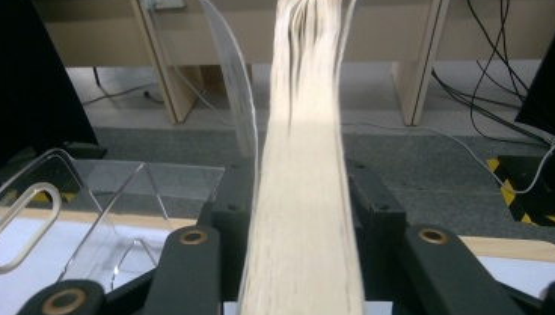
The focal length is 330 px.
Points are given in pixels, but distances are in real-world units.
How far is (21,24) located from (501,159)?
6.069 feet

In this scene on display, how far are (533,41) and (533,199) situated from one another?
0.593m

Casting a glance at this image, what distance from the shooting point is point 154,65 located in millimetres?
1518

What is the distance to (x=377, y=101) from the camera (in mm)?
1788

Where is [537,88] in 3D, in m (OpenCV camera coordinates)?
(0.885, -0.236, 1.147)

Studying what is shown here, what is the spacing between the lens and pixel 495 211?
1194 millimetres

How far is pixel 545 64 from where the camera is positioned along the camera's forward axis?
1.090m

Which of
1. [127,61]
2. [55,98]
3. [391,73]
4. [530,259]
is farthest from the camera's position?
[391,73]

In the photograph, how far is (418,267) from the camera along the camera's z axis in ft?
0.209

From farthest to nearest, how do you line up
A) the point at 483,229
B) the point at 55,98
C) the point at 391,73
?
the point at 391,73
the point at 55,98
the point at 483,229

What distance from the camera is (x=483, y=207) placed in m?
1.213

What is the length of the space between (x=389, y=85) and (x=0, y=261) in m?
1.901

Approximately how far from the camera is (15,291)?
0.854 ft

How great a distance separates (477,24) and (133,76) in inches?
78.68

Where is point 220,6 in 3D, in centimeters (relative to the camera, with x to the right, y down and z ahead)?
(-23.0, -61.1, 132.5)

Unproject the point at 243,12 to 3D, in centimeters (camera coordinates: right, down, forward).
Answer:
(-13.8, -58.7, 133.0)

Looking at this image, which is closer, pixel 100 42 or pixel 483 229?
pixel 483 229

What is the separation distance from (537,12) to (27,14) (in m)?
1.759

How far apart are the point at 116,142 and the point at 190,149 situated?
42.3 centimetres

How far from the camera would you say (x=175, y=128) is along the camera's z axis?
1703 millimetres

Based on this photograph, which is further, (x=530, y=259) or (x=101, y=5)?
(x=101, y=5)

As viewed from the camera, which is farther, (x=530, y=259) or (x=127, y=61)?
(x=127, y=61)

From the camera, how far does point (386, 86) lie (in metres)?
1.897
